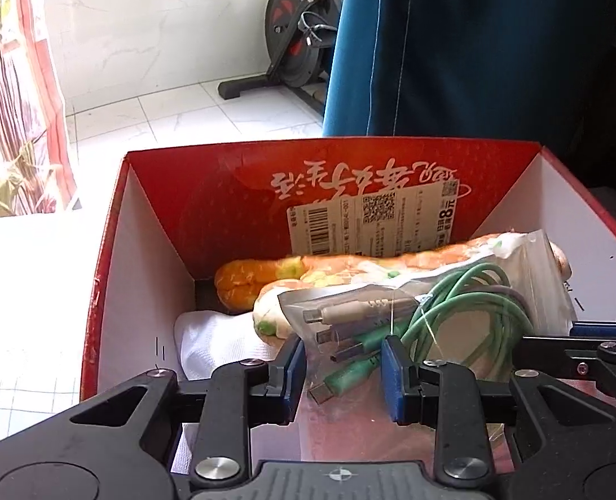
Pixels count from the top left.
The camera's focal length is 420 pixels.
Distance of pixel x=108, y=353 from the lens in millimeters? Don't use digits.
One hundred fifty-seven millimetres
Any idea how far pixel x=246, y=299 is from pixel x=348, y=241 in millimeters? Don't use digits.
Ninety-nine millimetres
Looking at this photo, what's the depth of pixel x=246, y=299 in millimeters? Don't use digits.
Two hundred fifty-eight millimetres
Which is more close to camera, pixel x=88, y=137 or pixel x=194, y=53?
Pixel x=88, y=137
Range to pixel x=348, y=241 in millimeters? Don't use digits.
Three hundred nineteen millimetres
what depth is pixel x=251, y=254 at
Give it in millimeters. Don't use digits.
Three hundred eleven millimetres
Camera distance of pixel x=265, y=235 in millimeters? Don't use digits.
Three hundred one millimetres
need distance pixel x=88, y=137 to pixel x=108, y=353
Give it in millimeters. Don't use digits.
One thousand six hundred forty-seven millimetres
